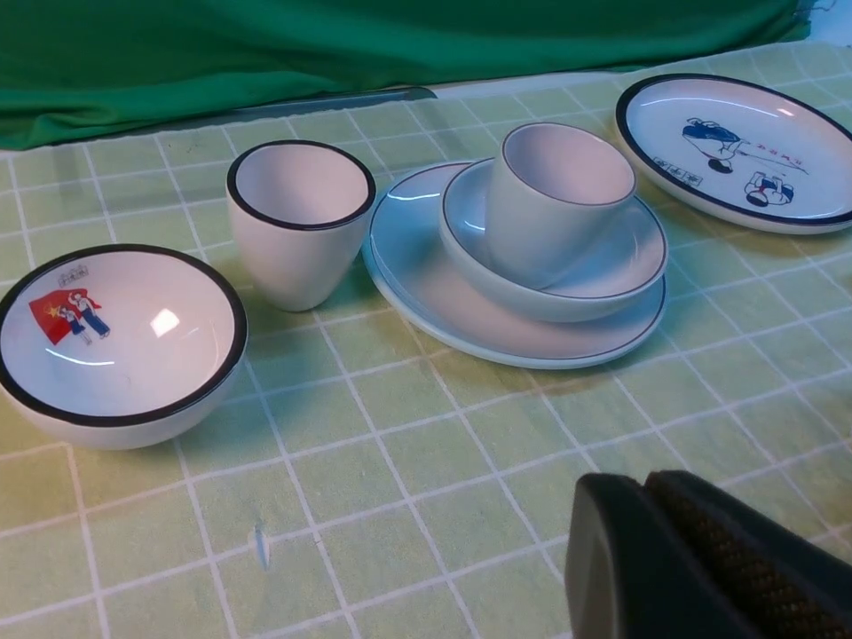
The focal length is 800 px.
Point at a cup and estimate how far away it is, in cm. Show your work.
Pixel: (564, 180)
Edge pixels: (507, 277), (588, 132)
Span in pixels = sqrt((588 - 507)^2 + (277 - 132)^2) = 166 px
True span ≈ 9.0 cm
Distance = focal length * true span / span in pixels = 800 * 9.0 / 166 = 43.4 cm
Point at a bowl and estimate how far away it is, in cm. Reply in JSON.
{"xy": [118, 327], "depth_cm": 40.9}
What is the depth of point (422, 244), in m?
0.488
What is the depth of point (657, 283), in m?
0.467
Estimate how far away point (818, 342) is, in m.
0.477
